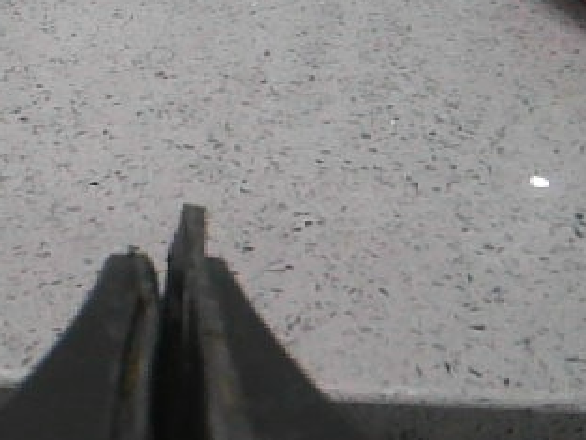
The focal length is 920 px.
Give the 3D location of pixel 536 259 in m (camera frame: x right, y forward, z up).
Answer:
(0.059, 0.238, -0.009)

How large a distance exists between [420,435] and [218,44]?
0.162 metres

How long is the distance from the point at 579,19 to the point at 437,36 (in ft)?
0.214

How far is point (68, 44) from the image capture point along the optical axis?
29.6cm

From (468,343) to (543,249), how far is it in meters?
0.044

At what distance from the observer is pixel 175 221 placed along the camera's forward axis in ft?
0.749

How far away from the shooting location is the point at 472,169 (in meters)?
0.267

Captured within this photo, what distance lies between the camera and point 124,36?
0.306m

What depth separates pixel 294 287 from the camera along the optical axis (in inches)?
8.49

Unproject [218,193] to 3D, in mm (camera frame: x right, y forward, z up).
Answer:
(-19, 240, 7)

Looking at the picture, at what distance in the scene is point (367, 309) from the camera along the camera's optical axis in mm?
213

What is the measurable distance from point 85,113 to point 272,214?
2.67 inches

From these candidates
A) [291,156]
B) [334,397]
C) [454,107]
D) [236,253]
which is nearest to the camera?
[334,397]

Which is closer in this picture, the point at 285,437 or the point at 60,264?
the point at 285,437

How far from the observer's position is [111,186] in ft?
0.773

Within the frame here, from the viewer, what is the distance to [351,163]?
0.857 feet

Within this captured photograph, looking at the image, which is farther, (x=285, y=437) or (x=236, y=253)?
(x=236, y=253)

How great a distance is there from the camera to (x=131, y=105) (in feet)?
0.884

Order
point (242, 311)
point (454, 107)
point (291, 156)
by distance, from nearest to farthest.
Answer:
point (242, 311) < point (291, 156) < point (454, 107)

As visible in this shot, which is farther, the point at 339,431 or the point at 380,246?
the point at 380,246

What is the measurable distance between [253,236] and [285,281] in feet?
0.056

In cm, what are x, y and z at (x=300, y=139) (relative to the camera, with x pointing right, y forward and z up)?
(0.2, 26.7, 2.3)
